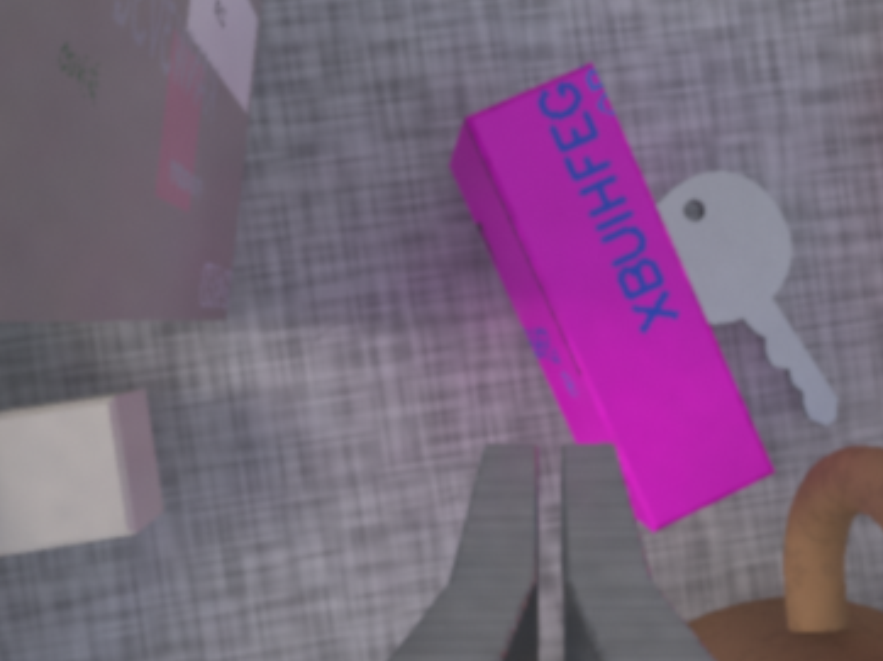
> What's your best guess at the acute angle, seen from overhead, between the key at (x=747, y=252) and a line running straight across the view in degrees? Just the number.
47
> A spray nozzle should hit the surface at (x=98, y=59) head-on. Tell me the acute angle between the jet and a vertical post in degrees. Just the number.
90
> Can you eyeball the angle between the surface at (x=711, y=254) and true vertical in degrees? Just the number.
90
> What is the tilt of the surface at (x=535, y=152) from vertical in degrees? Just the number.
90
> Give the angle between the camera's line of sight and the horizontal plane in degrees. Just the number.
88
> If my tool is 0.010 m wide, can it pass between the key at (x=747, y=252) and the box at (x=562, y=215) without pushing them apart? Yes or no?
no
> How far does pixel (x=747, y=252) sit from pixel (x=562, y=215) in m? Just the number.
0.059
